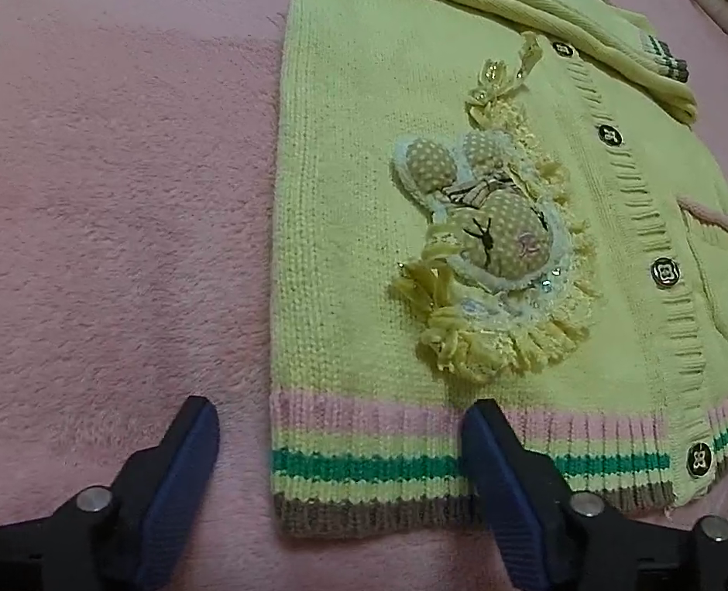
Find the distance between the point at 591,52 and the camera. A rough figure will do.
Depth: 24 cm.
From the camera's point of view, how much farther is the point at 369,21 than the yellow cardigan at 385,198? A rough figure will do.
Estimated 4 cm.
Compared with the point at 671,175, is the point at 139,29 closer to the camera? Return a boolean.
True
